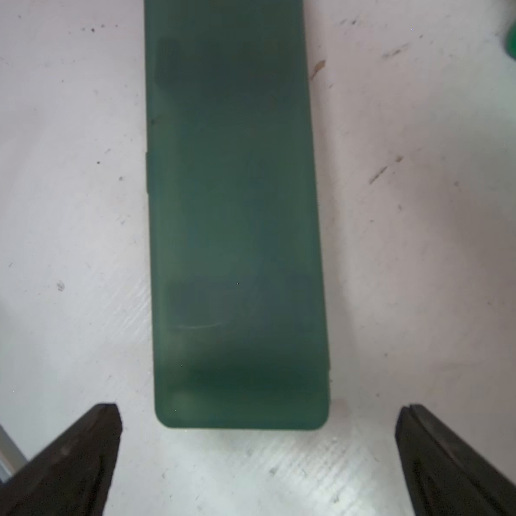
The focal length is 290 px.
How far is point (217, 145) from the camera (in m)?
0.13
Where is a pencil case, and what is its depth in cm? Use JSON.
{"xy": [231, 214], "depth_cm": 12.3}
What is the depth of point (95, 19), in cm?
16.0
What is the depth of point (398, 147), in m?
0.13
